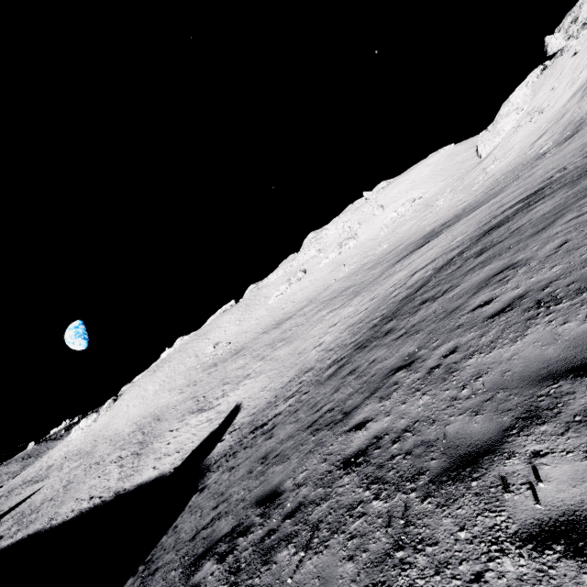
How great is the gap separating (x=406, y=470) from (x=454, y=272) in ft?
36.4

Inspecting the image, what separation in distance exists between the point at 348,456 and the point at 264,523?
6.34 ft

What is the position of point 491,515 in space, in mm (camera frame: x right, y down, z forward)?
(1674, 1876, 2486)

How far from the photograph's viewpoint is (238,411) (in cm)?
2942

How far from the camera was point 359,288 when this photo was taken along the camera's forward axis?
36188 mm

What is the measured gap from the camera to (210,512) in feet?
29.3

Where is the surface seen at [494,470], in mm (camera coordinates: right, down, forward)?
(1935, 1697, 2820)

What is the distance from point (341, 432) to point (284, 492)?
1.61 metres

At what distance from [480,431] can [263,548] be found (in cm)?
367

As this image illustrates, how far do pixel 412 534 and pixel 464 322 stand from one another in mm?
5211

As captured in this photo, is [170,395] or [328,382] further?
[170,395]

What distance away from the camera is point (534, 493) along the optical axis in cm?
241

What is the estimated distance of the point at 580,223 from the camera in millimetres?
7449

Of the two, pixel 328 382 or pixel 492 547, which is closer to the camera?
pixel 492 547

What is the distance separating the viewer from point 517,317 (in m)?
5.25

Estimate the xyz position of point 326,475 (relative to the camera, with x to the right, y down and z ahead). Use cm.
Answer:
(59, 321, 517)

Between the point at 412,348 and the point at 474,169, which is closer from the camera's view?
the point at 412,348

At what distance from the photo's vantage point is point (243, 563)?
4.53 metres

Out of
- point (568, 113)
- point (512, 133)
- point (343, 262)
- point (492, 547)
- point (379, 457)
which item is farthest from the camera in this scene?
point (343, 262)

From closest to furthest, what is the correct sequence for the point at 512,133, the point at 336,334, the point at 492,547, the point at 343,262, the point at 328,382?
the point at 492,547 → the point at 328,382 → the point at 336,334 → the point at 512,133 → the point at 343,262

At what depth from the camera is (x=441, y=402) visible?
4.62m

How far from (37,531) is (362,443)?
4353 centimetres

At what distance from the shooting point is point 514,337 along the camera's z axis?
476cm
